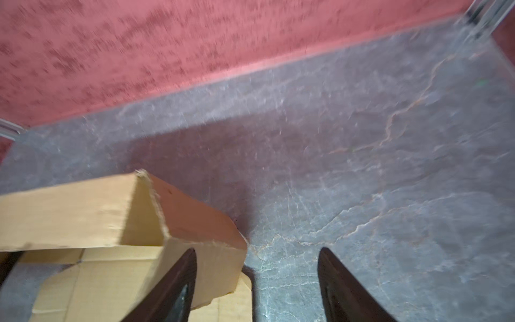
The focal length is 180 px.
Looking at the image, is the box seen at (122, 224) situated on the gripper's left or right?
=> left
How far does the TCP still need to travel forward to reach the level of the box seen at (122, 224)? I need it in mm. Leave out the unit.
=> 29
